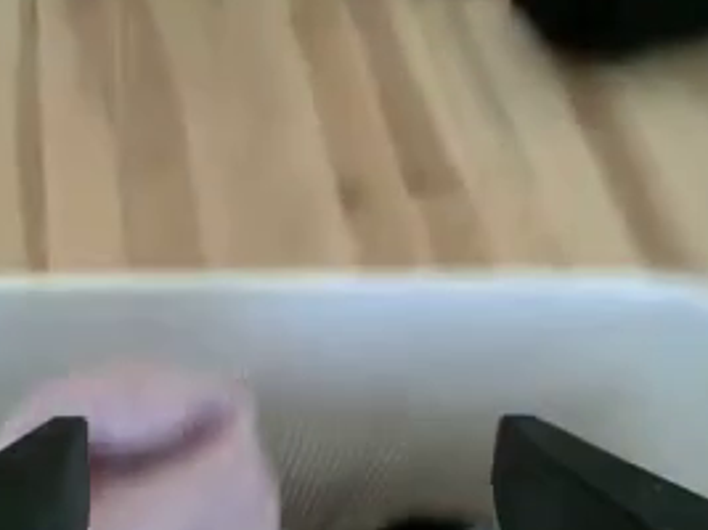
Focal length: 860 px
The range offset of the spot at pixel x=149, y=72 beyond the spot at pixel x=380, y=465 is 10.0 inches.
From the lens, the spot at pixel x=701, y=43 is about 26.9 inches away.
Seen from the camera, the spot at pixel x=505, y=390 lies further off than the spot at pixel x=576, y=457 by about 7.7 inches.
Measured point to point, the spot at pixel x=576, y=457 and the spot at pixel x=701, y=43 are 25.8 inches apart.
